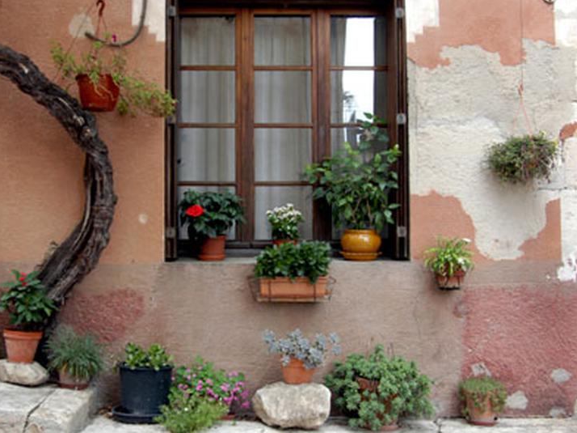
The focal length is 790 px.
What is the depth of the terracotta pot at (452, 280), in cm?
519.9
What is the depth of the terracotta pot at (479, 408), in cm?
510.5
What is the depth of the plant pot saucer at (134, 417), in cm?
490.2
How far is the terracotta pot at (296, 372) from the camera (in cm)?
496.1
